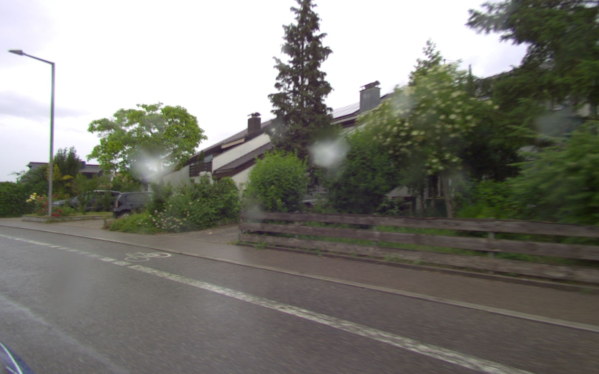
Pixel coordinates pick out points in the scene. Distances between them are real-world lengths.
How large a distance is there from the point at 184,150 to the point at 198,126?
381 centimetres

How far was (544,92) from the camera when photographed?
819 centimetres

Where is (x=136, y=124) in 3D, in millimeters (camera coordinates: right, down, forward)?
(-11371, -4240, 23599)

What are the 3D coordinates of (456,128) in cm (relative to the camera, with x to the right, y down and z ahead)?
(356, -129, 797)

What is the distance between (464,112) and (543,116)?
4.78 feet

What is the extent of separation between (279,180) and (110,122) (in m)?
17.1

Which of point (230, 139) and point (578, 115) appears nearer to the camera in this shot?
point (578, 115)

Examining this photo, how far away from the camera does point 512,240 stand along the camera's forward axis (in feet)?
17.4

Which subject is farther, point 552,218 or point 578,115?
point 578,115

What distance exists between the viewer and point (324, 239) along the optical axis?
7.47m

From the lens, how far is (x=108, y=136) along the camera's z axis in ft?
69.8

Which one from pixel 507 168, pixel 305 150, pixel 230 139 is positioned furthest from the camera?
pixel 230 139

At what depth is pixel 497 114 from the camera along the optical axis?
792cm

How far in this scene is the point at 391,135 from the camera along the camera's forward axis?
8.40 metres

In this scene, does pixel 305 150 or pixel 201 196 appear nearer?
pixel 201 196

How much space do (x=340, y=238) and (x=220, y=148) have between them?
22.3 m

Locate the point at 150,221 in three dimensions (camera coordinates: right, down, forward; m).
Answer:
(-5.75, 1.29, 13.01)

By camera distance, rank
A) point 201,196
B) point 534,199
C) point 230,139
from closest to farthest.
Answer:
point 534,199, point 201,196, point 230,139

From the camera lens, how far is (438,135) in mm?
7889

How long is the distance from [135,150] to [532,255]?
19658mm

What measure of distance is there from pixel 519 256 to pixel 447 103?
3592mm

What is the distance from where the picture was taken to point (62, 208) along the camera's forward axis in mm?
18188

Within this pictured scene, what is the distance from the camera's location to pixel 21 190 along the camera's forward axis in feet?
78.9
